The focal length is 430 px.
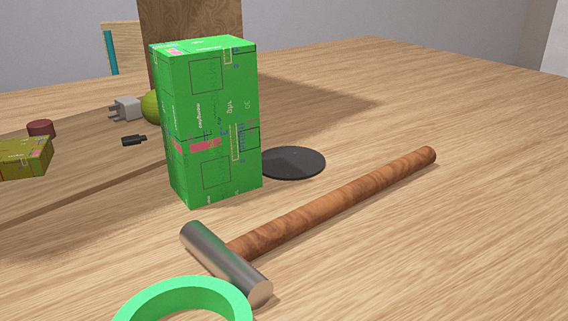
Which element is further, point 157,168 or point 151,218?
point 157,168

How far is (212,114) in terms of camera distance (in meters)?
0.44

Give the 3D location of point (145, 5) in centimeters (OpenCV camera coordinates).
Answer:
(-23.7, -26.6, 73.2)

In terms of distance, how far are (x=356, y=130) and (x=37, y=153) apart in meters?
0.44

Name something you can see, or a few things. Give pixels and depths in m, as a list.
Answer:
- plug [132,140]: 0.606 m
- cylinder [41,128]: 0.615 m
- coaster [291,163]: 0.560 m

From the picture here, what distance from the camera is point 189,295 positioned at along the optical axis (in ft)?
1.11

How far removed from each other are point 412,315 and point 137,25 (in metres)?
1.64

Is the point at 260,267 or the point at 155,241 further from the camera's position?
the point at 155,241

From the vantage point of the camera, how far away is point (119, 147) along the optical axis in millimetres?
604

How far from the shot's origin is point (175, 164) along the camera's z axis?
0.47 m

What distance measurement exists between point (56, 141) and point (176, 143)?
0.28m

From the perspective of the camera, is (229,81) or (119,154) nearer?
(229,81)

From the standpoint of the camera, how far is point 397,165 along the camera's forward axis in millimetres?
506

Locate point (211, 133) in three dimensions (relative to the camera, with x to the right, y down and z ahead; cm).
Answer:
(-7.6, -2.9, 44.9)

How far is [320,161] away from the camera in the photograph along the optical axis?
0.56m

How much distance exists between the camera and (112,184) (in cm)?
52.3

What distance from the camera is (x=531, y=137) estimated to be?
0.63m

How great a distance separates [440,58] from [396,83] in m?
0.26
